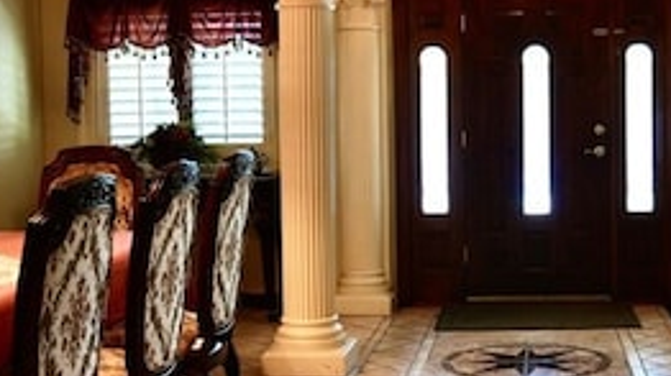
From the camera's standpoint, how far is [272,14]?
303 inches

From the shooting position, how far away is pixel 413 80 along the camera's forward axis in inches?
298

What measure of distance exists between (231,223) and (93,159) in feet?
6.21

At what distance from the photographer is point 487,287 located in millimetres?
7668

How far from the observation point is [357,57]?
7.35m

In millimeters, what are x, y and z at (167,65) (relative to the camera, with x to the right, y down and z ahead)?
(-1082, -805, 8039)

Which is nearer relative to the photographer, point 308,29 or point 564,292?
point 308,29

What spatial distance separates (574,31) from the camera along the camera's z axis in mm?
7367

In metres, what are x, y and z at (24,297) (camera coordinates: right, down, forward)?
(-0.71, 0.25, 2.88)

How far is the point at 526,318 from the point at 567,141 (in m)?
1.19

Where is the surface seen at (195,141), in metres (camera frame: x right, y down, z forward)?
(-0.85, -0.29, 7.60)

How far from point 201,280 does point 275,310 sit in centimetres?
321

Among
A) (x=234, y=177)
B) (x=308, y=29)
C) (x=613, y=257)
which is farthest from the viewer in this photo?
(x=613, y=257)

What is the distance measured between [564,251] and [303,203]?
98.8 inches

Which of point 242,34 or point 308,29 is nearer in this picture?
point 308,29

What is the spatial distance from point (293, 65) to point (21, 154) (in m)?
2.95

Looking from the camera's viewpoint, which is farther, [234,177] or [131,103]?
[131,103]

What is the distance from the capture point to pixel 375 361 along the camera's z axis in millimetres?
6003

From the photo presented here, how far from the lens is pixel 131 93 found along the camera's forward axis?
8.13 meters

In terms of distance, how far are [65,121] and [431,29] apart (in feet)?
8.26

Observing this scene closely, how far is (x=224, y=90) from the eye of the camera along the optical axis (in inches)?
313

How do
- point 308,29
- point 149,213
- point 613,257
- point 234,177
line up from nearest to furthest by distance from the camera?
point 149,213 < point 234,177 < point 308,29 < point 613,257

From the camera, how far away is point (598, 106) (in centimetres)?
740
